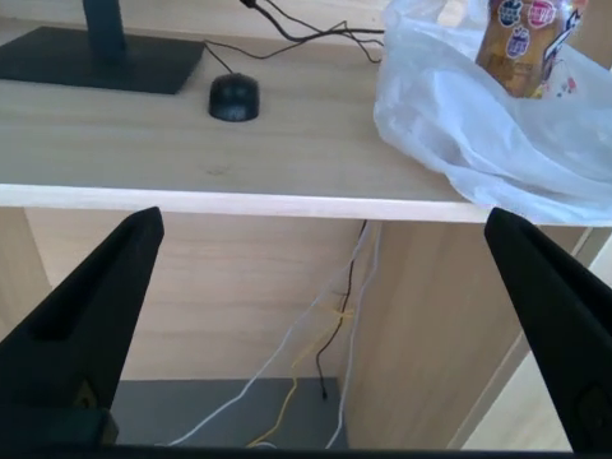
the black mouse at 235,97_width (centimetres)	5
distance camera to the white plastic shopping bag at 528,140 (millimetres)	273
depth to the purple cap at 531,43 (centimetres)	31
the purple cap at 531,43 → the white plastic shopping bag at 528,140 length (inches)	4
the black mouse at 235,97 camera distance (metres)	0.41
